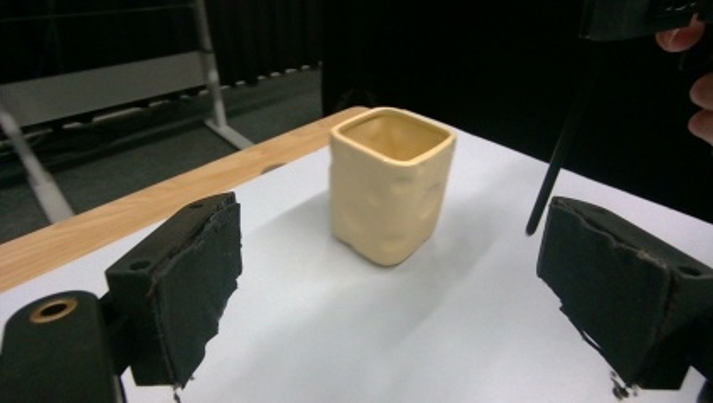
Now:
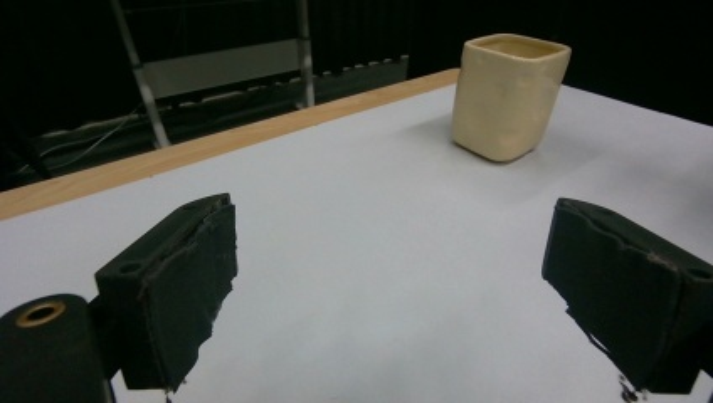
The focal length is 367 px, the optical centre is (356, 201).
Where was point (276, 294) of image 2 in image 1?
out of view
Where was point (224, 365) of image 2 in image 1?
out of view
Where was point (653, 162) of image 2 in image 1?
hidden
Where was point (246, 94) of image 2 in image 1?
[147, 111]
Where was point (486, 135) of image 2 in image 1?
[368, 238]
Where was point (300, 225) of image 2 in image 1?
out of view
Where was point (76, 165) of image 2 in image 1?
out of view
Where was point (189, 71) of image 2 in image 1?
[65, 93]
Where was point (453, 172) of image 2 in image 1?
[331, 287]
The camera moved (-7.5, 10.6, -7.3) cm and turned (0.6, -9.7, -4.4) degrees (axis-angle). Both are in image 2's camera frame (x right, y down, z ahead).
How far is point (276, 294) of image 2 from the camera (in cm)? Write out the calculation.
Match in image 1: out of view, so can't triangulate
Depth ~ 25.1 cm
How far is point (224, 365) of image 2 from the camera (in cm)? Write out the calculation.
Match in image 1: out of view, so can't triangulate
Depth ~ 21.0 cm
